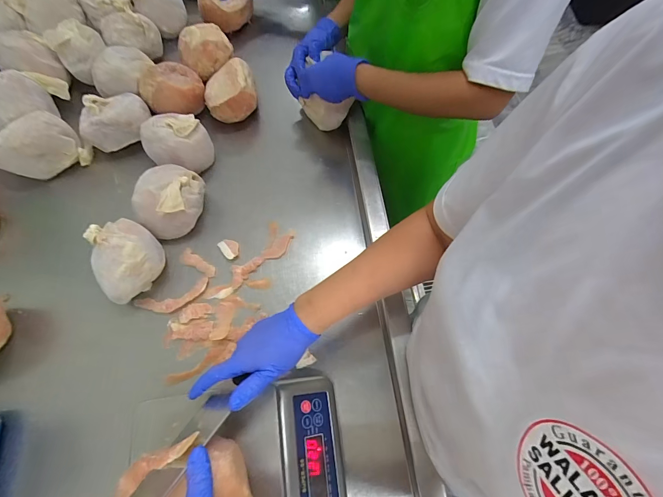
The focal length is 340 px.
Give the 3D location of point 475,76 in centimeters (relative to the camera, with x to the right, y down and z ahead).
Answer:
(20.6, -24.6, 48.0)

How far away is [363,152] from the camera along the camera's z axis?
2.230 feet

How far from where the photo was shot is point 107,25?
81.9cm

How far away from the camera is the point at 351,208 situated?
2.183 ft

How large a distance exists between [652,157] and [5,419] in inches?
33.65

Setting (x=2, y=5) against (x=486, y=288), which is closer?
(x=486, y=288)

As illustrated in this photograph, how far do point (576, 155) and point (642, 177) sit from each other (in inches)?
1.61

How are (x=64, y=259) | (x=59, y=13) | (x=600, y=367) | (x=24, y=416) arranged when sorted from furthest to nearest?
1. (x=59, y=13)
2. (x=64, y=259)
3. (x=24, y=416)
4. (x=600, y=367)

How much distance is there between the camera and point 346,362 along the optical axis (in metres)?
0.55

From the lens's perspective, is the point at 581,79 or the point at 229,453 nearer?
the point at 581,79

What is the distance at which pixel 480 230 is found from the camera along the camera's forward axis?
11.86 inches

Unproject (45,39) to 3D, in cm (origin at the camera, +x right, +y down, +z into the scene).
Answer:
(-66.5, -48.6, 78.3)

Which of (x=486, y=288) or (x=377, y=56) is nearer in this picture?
(x=486, y=288)

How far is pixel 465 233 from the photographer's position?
1.047ft

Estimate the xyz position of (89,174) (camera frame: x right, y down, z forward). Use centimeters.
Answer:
(-54.8, -16.7, 76.0)

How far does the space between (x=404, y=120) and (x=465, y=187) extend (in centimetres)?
34.8

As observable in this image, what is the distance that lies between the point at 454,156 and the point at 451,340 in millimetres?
512

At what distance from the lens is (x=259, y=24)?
3.100 ft

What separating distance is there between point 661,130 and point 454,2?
0.39 m

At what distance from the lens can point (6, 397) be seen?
1.923 feet

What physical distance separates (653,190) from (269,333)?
0.37 metres

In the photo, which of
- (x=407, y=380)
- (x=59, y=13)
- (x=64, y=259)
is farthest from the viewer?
(x=59, y=13)

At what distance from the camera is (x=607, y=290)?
0.619 feet
